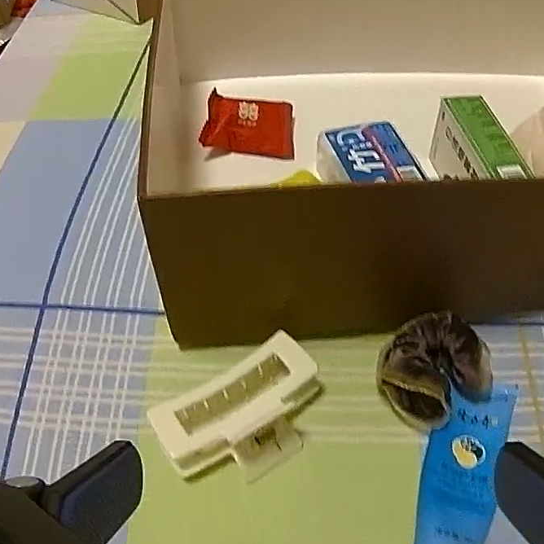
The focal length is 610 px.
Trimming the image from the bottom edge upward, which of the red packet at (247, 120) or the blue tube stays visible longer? the red packet
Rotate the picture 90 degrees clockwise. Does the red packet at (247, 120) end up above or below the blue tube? above
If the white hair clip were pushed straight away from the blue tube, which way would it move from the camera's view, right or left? left
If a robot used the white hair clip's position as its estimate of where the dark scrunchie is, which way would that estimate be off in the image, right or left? left
